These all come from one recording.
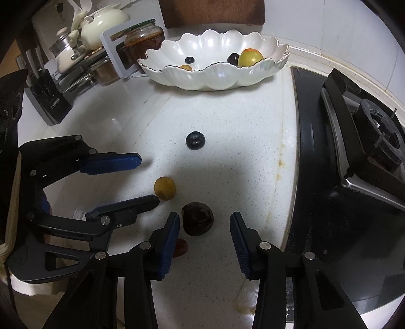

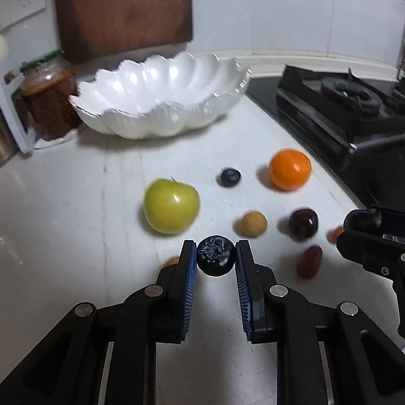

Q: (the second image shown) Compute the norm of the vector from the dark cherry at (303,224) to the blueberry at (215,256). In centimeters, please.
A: 10 cm.
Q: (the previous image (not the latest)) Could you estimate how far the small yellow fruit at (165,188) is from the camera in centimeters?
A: 14 cm.
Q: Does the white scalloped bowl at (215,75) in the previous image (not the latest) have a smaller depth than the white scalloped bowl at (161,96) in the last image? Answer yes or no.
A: Yes.
